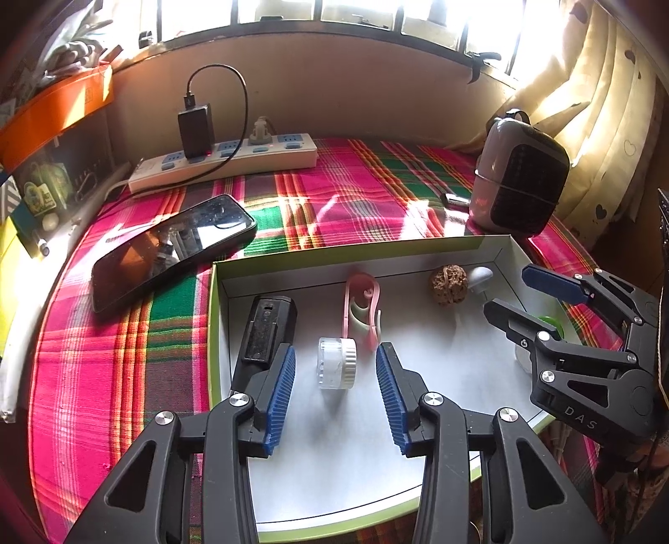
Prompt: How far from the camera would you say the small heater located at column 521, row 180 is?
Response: 19 cm

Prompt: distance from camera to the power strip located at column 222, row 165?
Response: 26 cm

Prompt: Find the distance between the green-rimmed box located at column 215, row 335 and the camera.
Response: 12 cm

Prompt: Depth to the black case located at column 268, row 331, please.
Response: 13 cm

